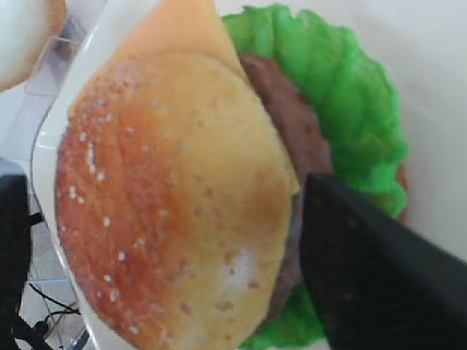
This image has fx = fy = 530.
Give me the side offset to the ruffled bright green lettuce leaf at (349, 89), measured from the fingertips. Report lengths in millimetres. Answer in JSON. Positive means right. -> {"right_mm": 56}
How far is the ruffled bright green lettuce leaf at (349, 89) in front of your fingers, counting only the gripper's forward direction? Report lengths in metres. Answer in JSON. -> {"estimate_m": 0.045}
